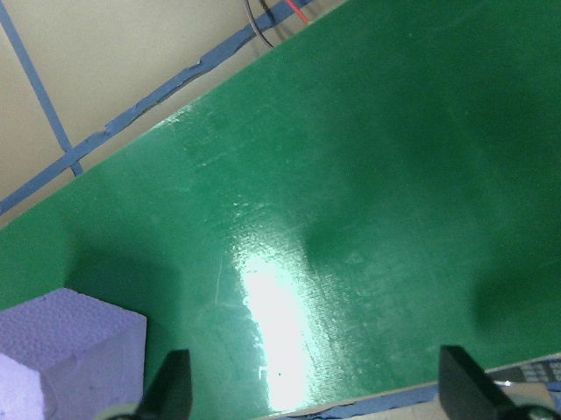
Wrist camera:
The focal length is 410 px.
Which is farther out, the spot at (538, 295) or the spot at (106, 185)? Tell me briefly.
I'd go with the spot at (106, 185).

Which is farther out, the spot at (8, 78) or the spot at (414, 198)? Tell me briefly.
I'd go with the spot at (8, 78).

Quick one: depth of the spot at (176, 178)? Tell me briefly.
That's 19.1 centimetres.

The spot at (305, 290) closer than 8 centimetres to the lens? (Y/N)
N

What is the distance between the camera and the spot at (77, 374)? Tell me briefly.
Roughly 18.1 centimetres.

How far is it from the spot at (106, 185) over to the spot at (176, 178)? Tell me briefly.
Estimated: 4.2 centimetres.

Compute the norm of the vector from the spot at (305, 290) to the spot at (414, 198). Tell me briefly.
I'd say 6.1 centimetres.

